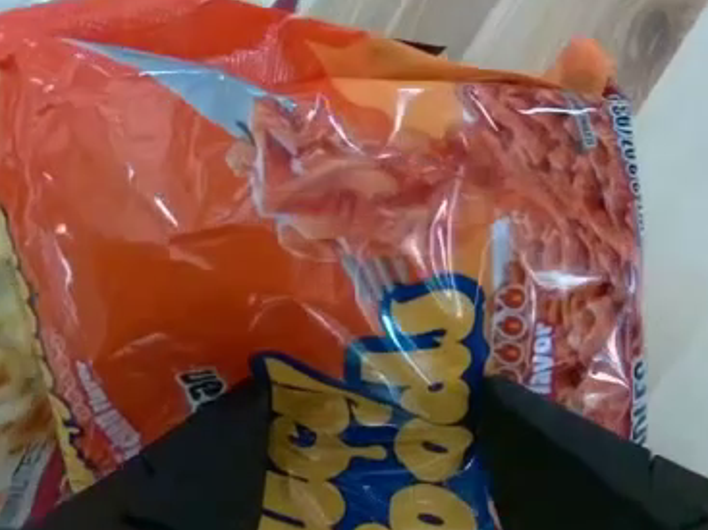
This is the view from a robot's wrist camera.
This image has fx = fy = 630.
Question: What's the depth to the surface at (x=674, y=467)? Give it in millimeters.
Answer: The camera sees the surface at (x=674, y=467) at a depth of 73 mm.

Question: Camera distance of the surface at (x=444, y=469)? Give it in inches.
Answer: From the viewpoint of this photo, the surface at (x=444, y=469) is 4.0 in away.

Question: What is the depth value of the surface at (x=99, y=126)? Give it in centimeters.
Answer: The surface at (x=99, y=126) has a depth from the camera of 9.2 cm.

